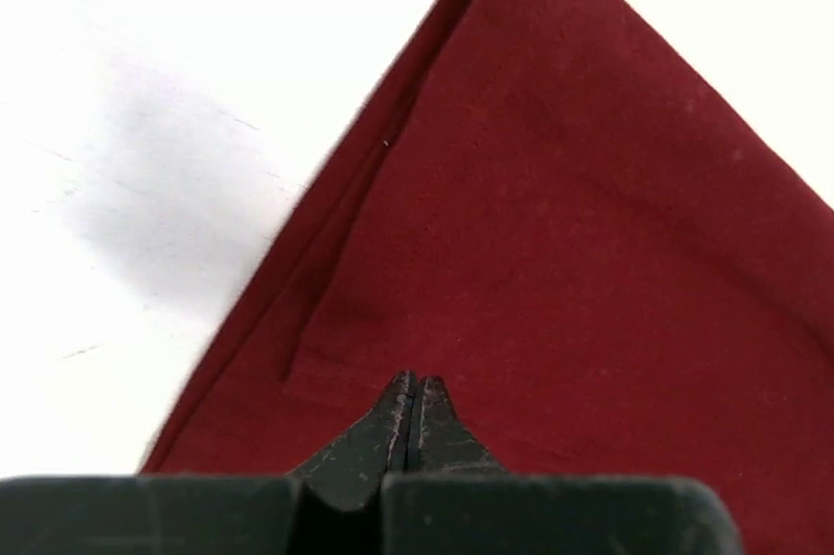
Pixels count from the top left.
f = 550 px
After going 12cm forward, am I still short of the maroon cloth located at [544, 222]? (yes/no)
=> no
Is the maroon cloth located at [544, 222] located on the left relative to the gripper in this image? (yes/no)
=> no
